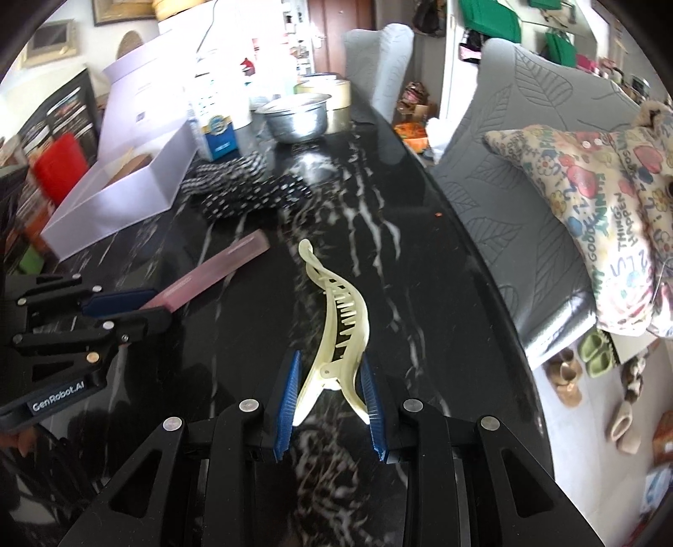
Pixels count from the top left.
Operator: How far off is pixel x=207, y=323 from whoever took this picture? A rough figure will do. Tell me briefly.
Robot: The camera is 15 centimetres from pixel x=207, y=323.
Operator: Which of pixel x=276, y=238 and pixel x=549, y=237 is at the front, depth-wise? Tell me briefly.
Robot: pixel x=276, y=238
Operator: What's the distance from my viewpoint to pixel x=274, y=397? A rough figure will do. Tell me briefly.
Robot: About 8 centimetres.
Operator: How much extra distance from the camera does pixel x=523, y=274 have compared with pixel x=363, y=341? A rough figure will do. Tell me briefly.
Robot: Pixel x=523, y=274 is 14 centimetres farther back.
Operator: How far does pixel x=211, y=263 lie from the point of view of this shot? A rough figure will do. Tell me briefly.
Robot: Its depth is about 16 centimetres.
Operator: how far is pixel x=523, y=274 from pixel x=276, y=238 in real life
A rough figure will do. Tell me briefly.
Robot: Somewhere around 29 centimetres.
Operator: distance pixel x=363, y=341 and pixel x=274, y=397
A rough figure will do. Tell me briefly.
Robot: About 5 centimetres apart.
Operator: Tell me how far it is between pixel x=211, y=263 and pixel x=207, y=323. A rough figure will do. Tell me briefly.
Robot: Roughly 4 centimetres in a straight line.
